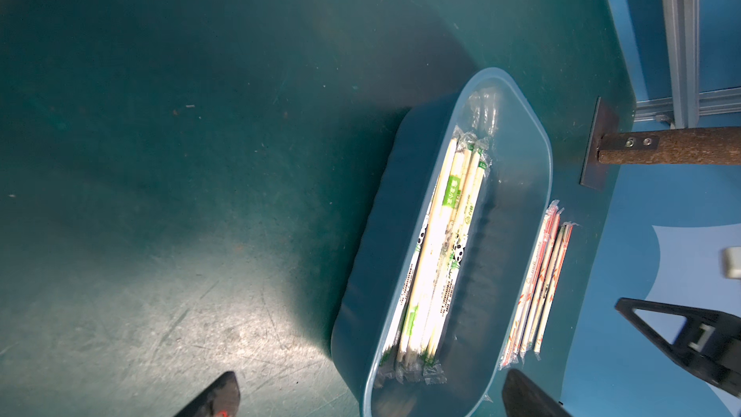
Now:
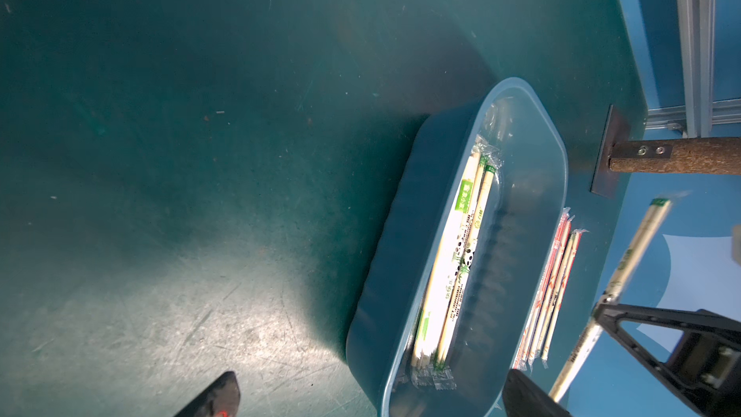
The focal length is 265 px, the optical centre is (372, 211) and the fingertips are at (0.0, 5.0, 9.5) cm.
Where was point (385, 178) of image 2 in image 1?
[368, 172]
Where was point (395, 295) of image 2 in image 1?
[376, 291]
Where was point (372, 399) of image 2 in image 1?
[357, 397]
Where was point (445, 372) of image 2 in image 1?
[435, 367]
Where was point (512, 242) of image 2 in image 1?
[500, 235]
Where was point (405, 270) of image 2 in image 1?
[386, 265]
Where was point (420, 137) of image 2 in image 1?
[402, 130]
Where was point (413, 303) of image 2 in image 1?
[392, 300]
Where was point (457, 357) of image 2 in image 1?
[447, 351]
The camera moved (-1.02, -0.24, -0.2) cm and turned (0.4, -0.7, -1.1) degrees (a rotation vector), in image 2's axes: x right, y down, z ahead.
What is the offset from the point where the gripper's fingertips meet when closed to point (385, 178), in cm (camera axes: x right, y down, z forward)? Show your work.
Match in image 1: (368, 172)
Lens distortion: small
Corrected for the turn = (368, 172) rotated by (-0.4, 0.7, 1.1) degrees = (372, 174)
Disparity in x = 372 - 385 = -13 px
Pixels from centre = 372 - 372 = 0 px
Depth = (focal length × move right - pixels from centre × move ahead) / disparity = (265 × (-1.02) - 0 × (-0.2)) / (-13) = (-270.3 - 0) / (-13) = -270.3 / (-13) = 20.8 cm
Right of the camera ≈ 1.0 cm
Down from the camera ≈ -2.4 cm
Offset = (right, down, depth) - fingertips = (1.0, -2.4, 20.8) - (0.0, 5.0, 9.5) = (1.0, -7.4, 11.3) cm
Between the fingers? no
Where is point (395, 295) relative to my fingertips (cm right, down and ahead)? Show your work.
Match in image 1: (376, 291)
Lens distortion: small
Corrected for the turn = (376, 291) rotated by (-0.4, 0.7, 1.1) degrees = (378, 293)
Disparity in x = 378 - 395 = -17 px
Pixels from centre = 378 - 372 = 6 px
Depth = (focal length × move right - pixels from centre × move ahead) / disparity = (265 × (-1.02) - 6 × (-0.2)) / (-17) = (-270.3 - (-1.2)) / (-17) = -269.1 / (-17) = 15.8 cm
Right of the camera ≈ 1.4 cm
Down from the camera ≈ 4.7 cm
Offset = (right, down, depth) - fingertips = (1.4, 4.7, 15.8) - (0.0, 5.0, 9.5) = (1.4, -0.3, 6.3) cm
Between the fingers? no
